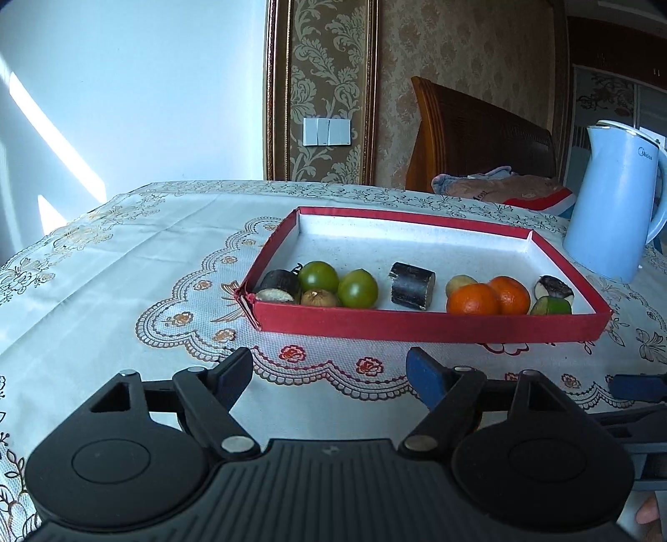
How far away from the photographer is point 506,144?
1.426 m

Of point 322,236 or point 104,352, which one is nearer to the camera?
point 104,352

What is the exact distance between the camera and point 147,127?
674 millimetres

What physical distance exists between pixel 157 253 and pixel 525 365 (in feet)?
1.261

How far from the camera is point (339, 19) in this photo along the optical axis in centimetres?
73.9

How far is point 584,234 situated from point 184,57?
0.984 m

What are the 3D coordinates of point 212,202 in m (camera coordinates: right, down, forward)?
(-0.201, -0.127, 0.497)

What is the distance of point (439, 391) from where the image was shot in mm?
98

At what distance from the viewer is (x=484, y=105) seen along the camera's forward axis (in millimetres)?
1277

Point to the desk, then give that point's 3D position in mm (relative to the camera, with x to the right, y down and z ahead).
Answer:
[125,259], at (-242, -22, 312)

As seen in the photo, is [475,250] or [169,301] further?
[475,250]

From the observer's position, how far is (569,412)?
6.1 centimetres

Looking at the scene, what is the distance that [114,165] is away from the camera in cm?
67.0

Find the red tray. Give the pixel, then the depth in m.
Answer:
[430,323], 0.202 m

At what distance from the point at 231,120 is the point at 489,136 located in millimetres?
1244

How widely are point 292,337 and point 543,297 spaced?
0.675 feet

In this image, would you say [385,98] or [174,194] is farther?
[385,98]

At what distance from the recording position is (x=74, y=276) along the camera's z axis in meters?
0.272

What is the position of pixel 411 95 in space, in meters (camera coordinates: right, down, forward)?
(0.330, -0.735, 1.079)
